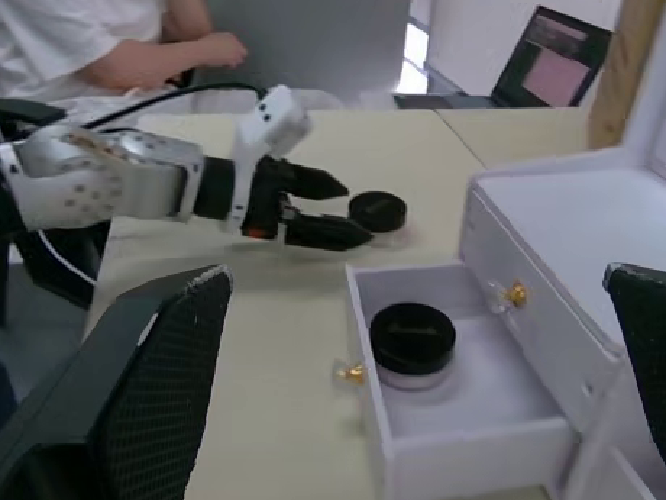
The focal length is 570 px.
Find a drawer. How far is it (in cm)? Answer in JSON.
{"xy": [488, 431], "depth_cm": 28.0}
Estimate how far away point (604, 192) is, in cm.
35.5
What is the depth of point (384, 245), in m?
0.504
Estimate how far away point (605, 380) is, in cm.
25.1
